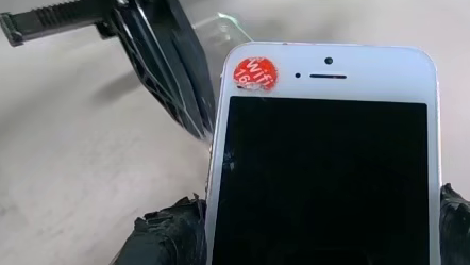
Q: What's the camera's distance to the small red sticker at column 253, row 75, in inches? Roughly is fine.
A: approx. 4 inches
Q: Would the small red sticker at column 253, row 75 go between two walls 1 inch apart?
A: yes
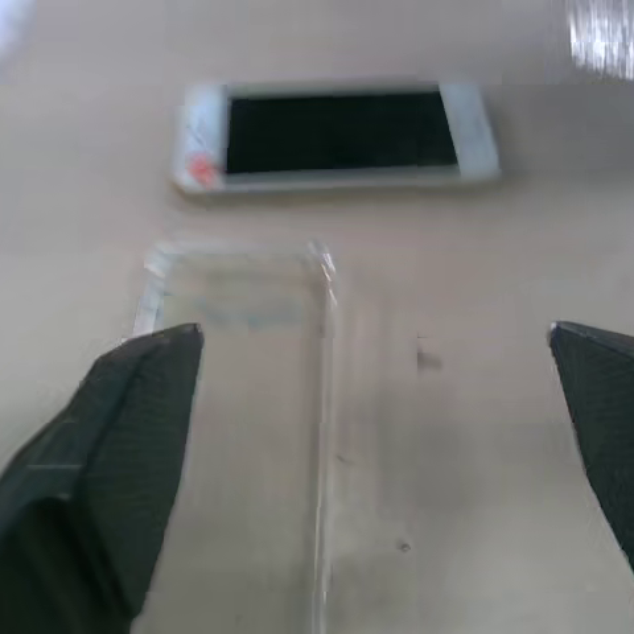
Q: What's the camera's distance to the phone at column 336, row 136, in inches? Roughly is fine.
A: approx. 8 inches
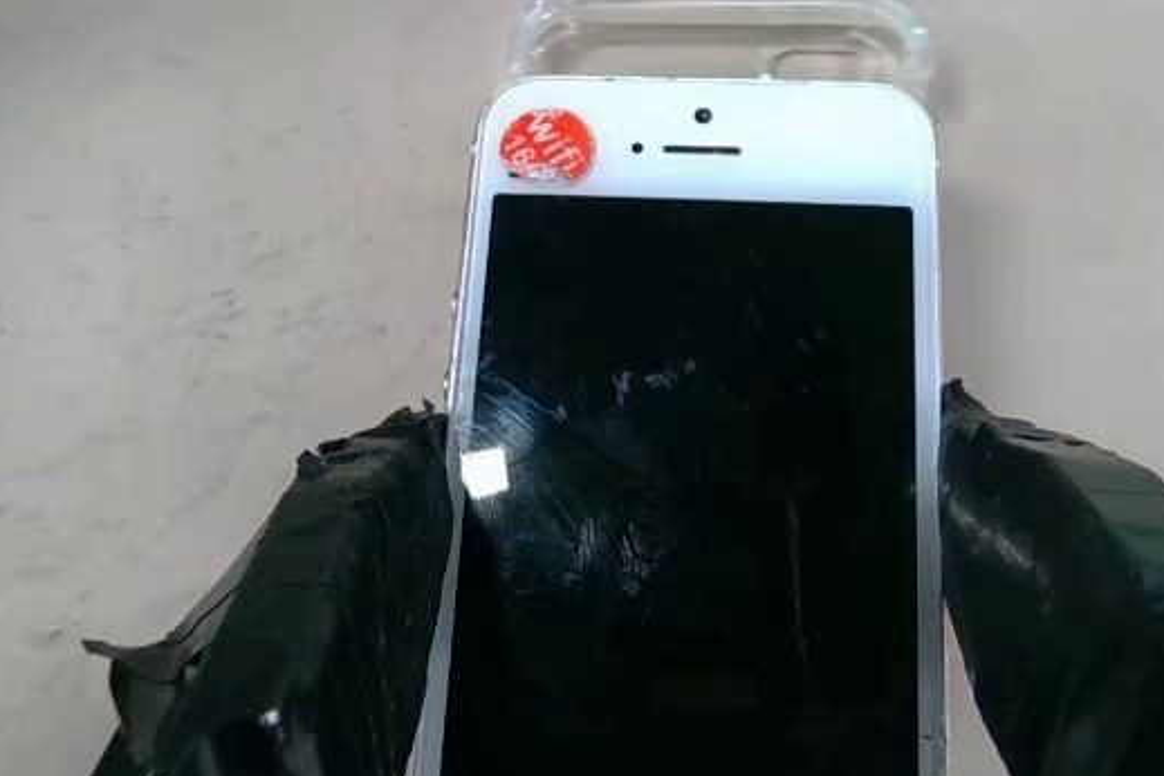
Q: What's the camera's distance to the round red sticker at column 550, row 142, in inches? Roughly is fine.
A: approx. 4 inches
